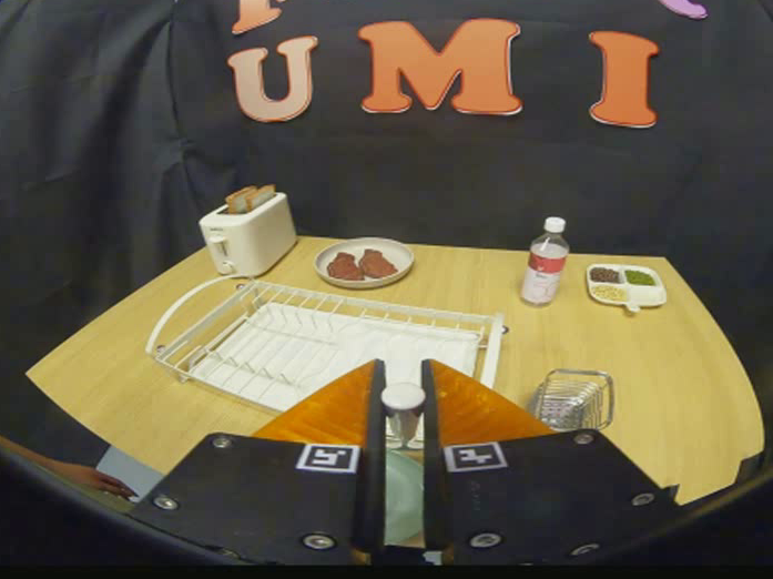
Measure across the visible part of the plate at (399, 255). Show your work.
Physical size ≈ 19.7 cm
Edges: (315, 263), (412, 263)
Apparent size = 412 − 315 = 97 px
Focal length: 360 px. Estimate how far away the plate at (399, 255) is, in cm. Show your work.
Depth = focal length × physical size ÷ apparent size = 360 × 19.7 ÷ 97 = 73.1 cm
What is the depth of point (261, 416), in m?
0.378
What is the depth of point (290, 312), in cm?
57.4
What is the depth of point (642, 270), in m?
0.612
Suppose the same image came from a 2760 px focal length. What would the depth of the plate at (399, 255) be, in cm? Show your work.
Depth = focal length × physical size ÷ apparent size = 2760 × 19.7 ÷ 97 = 560.5 cm
